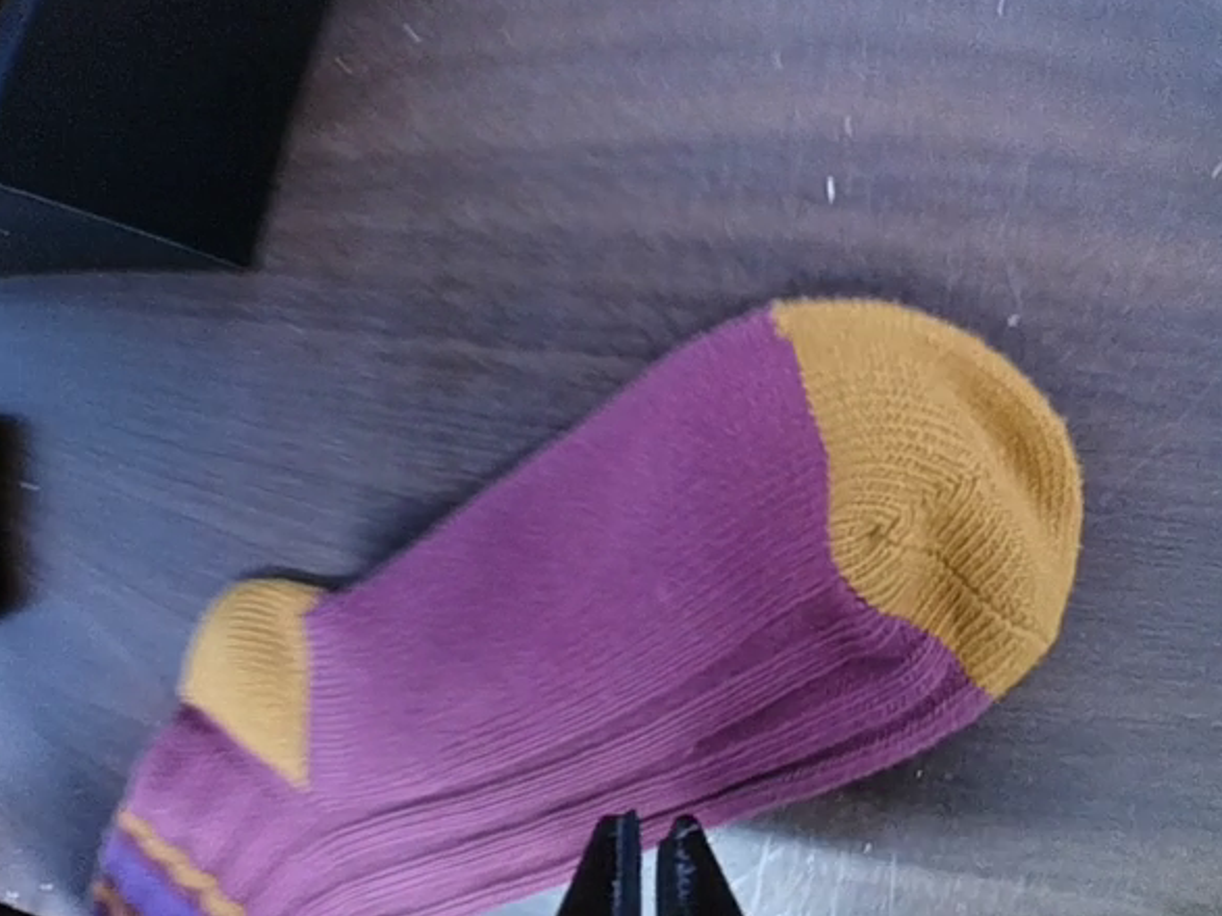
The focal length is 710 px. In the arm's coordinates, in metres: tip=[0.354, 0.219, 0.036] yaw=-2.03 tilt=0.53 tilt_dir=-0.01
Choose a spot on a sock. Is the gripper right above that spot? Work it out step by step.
Sock: pixel (648, 575)
Where the gripper would land: (678, 792)
Gap right in the picture: about -0.003 m
Gap up in the picture: about 0.038 m
Picture right, in the arm's axes = (cos(yaw), sin(yaw)) = (cos(-2.03), sin(-2.03)) = (-0.443, -0.896)
Picture up, in the arm's axes = (-sin(yaw), cos(yaw)) = (0.896, -0.443)
Move = gap right * picture right + gap up * picture up = -0.003 * (-0.443, -0.896) + 0.038 * (0.896, -0.443) = (0.035, -0.014) m
Target = tip + move = (0.354, 0.219) + (0.035, -0.014) = (0.389, 0.205) m
Distance to move = sqrt(0.035^2 + (-0.014)^2) = 0.038 m
Lined up (within 0.02 m)? 0.038 >= 0.02, so no
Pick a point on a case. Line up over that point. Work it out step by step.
Case: pixel (128, 96)
Where the gripper would land: (678, 792)
Gap right in the picture: about -0.089 m
Gap up in the picture: about 0.126 m
Picture right, in the arm's axes = (cos(yaw), sin(yaw)) = (cos(-2.03), sin(-2.03)) = (-0.443, -0.896)
Picture up, in the arm's axes = (-sin(yaw), cos(yaw)) = (0.896, -0.443)
Move = gap right * picture right + gap up * picture up = -0.089 * (-0.443, -0.896) + 0.126 * (0.896, -0.443) = (0.152, 0.024) m
Target = tip + move = (0.354, 0.219) + (0.152, 0.024) = (0.506, 0.243) m
Distance to move = sqrt(0.152^2 + 0.024^2) = 0.154 m
Lined up already (within 0.02 m)? 0.154 >= 0.02, so no
